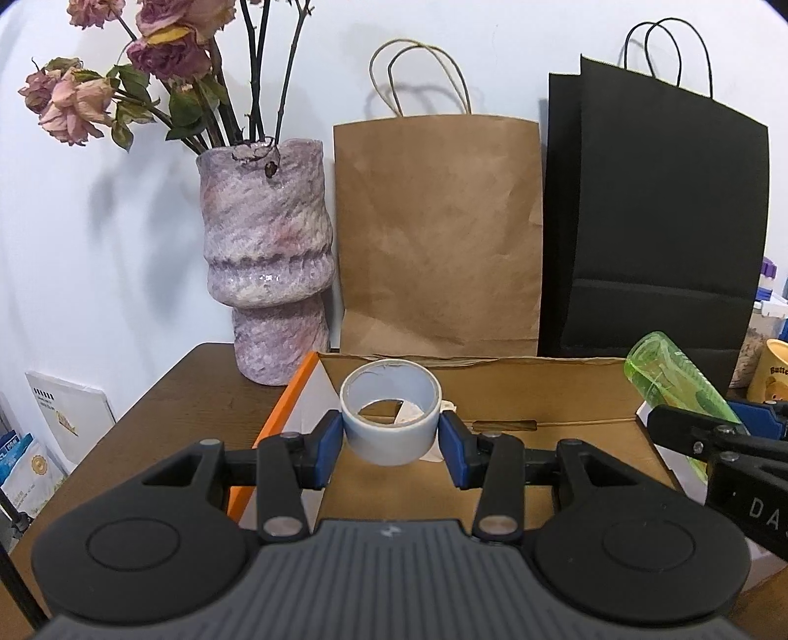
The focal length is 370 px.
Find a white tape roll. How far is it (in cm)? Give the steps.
Pixel: (387, 445)
Endpoints: (342, 412), (439, 412)
Size in the image = 439 - 342 = 97 px
True size ≈ 3.8 cm
Depth = focal length × true size / size in the image = 370 × 3.8 / 97 = 14.5 cm
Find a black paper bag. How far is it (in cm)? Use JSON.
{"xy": [658, 174], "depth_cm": 23.8}
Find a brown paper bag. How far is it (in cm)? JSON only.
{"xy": [439, 198], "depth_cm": 32.1}
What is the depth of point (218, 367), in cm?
40.3
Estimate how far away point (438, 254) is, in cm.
33.6
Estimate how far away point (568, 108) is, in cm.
25.6
